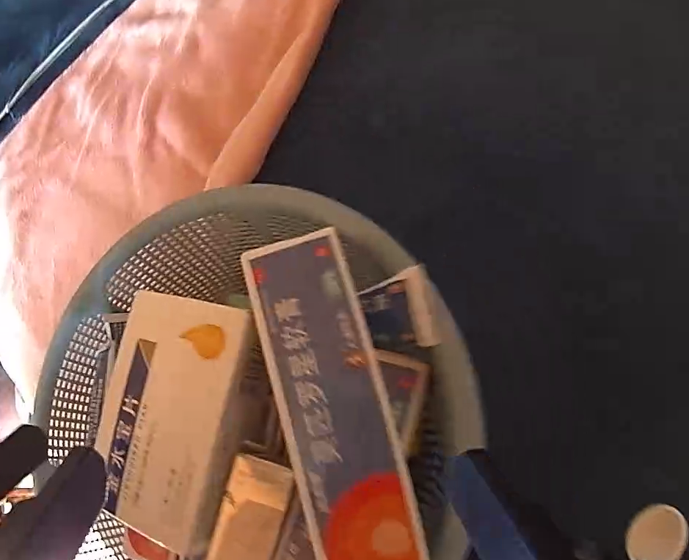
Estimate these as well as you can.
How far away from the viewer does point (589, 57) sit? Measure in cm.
26.0

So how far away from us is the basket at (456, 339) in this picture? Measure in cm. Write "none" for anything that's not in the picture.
17.1

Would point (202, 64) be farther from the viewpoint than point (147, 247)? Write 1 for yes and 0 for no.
1

